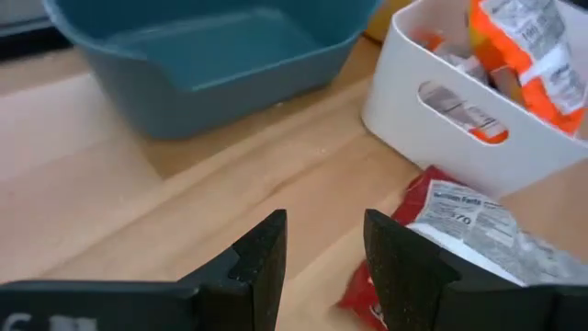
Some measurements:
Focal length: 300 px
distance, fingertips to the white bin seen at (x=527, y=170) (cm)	14.5
